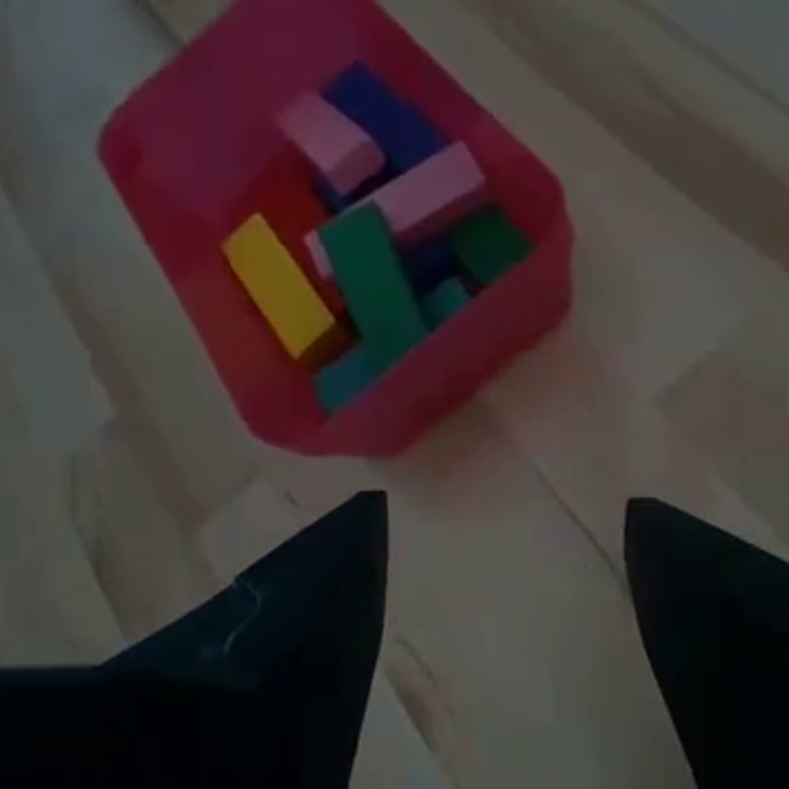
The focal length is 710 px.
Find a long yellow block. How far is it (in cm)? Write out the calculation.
Location: (272, 277)
Edges: (257, 304), (300, 274)
Apparent size = sqrt((300 - 257)^2 + (304 - 274)^2) = 52 px
True size ≈ 2.3 cm
Distance = focal length * true size / apparent size = 710 * 2.3 / 52 = 31.4 cm
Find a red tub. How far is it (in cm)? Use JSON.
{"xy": [200, 161], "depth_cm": 33.1}
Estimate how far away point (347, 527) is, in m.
0.091
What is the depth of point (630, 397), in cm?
26.1
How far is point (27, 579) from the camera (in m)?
0.333
